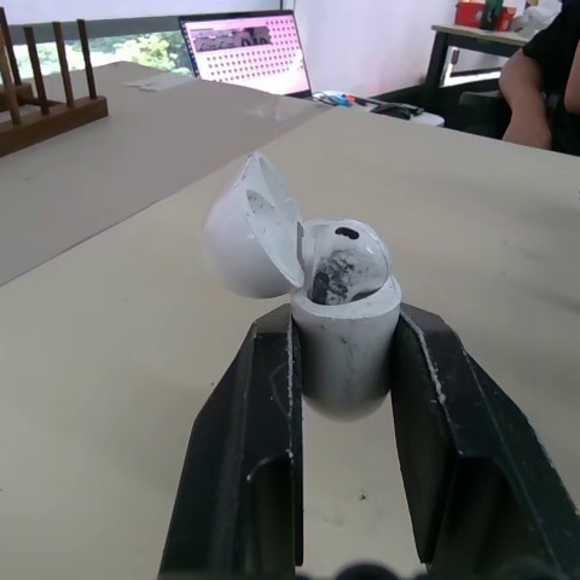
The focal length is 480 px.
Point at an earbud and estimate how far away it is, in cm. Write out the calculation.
Position in the image: (351, 260)
Opposite edges: (312, 262), (389, 262)
Size in pixels = 389 - 312 = 77 px
Actual size: about 1.4 cm
Distance from the camera = focal length * actual size / size in pixels = 480 * 1.4 / 77 = 8.7 cm
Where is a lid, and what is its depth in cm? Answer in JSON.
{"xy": [251, 228], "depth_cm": 7.9}
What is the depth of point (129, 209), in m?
0.34
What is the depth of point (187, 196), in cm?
36.6
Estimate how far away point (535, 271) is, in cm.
31.7
